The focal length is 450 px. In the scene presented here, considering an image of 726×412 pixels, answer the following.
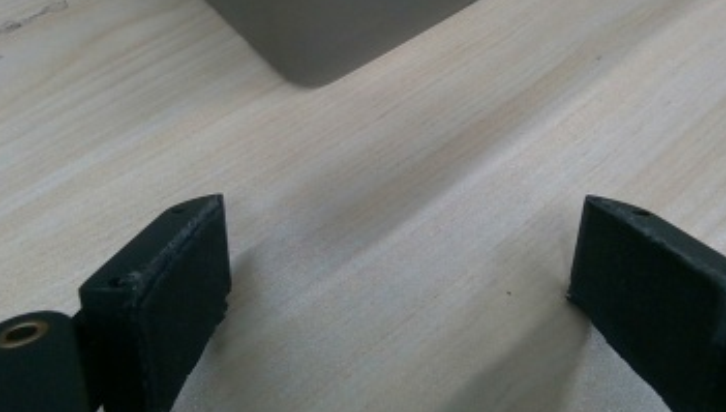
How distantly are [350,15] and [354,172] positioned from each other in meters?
0.041

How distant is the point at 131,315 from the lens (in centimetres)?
5.9

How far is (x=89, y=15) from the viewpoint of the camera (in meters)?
0.147

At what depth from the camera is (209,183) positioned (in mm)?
119

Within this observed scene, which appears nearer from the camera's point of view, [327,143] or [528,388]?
[528,388]

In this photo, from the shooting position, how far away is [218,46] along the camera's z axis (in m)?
0.140

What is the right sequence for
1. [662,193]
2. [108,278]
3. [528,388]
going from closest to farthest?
1. [108,278]
2. [528,388]
3. [662,193]

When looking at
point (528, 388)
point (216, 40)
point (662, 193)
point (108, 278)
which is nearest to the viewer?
point (108, 278)

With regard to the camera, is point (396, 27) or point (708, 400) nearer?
point (708, 400)

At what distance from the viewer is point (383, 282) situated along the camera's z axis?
0.108 metres

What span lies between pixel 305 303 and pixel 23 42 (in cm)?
12.7

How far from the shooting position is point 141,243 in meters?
0.071

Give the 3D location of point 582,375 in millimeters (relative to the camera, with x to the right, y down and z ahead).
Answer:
(48, 37, 99)

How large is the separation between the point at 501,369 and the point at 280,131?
8.3 cm

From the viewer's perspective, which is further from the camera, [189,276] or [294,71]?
[294,71]

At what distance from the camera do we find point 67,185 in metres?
0.119

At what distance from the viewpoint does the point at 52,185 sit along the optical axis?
0.119 meters

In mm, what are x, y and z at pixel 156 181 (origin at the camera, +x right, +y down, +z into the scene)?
(-55, -7, 120)

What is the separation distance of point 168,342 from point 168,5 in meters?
0.126

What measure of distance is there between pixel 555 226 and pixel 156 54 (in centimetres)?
12.8

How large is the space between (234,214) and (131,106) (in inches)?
1.94

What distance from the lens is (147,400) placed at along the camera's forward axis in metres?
0.063

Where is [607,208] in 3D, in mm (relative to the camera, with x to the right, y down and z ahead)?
(44, 0, 81)
